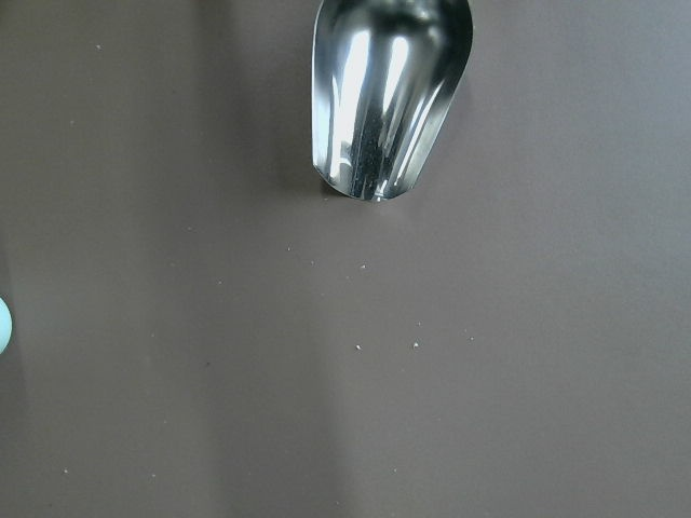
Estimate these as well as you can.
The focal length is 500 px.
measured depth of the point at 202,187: 35.0 centimetres
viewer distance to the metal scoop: 32.0 centimetres
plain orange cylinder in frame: 0
